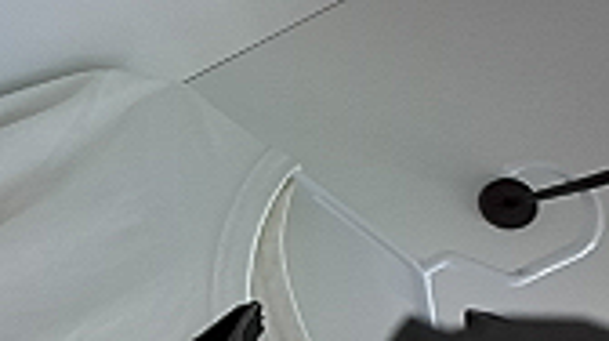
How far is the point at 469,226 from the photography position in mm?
276

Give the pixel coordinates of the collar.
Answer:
[255, 226]

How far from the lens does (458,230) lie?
27.4 centimetres

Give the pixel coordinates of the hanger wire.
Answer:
(364, 226)

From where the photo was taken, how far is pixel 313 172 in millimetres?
320

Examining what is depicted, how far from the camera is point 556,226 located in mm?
271

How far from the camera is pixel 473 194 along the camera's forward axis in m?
0.27
